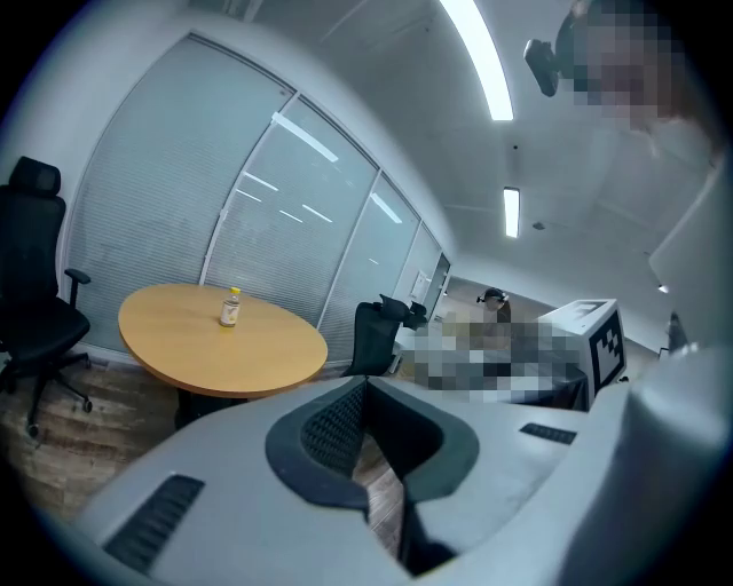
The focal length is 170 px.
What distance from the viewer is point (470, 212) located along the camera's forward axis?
286.2 centimetres

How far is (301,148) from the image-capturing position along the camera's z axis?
105.7 cm

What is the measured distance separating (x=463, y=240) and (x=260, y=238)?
4.231m

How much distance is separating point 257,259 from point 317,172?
85.4cm

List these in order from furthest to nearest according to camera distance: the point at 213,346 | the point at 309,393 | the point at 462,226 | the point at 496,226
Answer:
1. the point at 462,226
2. the point at 496,226
3. the point at 213,346
4. the point at 309,393

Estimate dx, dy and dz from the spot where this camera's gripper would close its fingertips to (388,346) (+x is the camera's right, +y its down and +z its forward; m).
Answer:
(0.175, 0.362, 1.228)

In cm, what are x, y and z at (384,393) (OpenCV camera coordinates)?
(1.0, 5.4, 8.6)

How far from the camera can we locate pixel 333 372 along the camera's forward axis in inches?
80.35

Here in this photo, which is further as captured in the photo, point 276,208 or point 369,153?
point 369,153

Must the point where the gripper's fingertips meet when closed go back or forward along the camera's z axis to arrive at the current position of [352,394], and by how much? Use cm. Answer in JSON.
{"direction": "back", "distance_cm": 2.2}

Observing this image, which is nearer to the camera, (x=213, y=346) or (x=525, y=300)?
(x=213, y=346)

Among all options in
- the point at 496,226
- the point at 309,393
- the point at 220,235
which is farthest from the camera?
the point at 496,226

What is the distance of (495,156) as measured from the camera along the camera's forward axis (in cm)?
155.2

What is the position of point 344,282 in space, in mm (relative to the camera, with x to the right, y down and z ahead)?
(-229, -128, 1813)

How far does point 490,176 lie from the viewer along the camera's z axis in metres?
1.911

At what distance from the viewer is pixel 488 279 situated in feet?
11.429

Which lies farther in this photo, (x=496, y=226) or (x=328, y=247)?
(x=496, y=226)

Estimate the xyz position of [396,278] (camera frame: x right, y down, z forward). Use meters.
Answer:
(0.449, -0.225, 2.469)

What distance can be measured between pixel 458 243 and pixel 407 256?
222.4cm

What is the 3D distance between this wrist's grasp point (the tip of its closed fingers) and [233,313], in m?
0.759

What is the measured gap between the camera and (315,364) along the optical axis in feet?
2.187

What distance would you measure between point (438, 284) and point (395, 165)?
2809mm

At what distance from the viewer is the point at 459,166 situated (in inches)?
80.61

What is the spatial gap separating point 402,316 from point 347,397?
1167 mm

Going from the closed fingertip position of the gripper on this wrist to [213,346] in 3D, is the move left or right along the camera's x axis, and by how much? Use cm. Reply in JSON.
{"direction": "left", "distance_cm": 53.0}

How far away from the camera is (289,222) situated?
4.016 ft

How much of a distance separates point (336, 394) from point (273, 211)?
4.572ft
